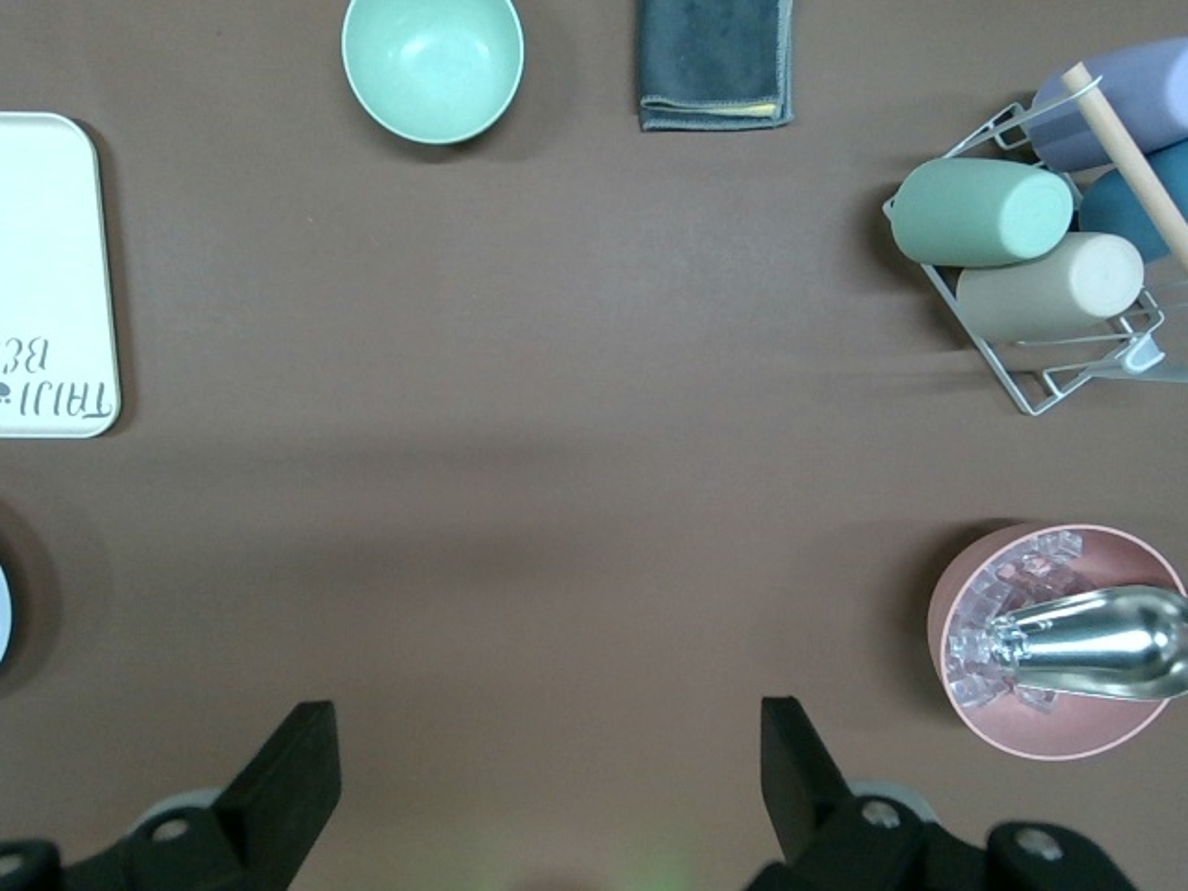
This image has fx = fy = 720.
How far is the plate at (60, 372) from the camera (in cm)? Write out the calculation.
Physical span ≈ 26.6 cm
Opposite edges: (60, 116), (60, 437)
Span in the image = 437 − 116 = 321 px
Distance from the camera = focal length × physical span ÷ span in the image = 720 × 26.6 ÷ 321 = 59.7 cm
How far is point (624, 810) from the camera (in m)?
0.68
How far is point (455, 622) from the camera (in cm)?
65.2
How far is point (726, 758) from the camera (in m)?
0.67
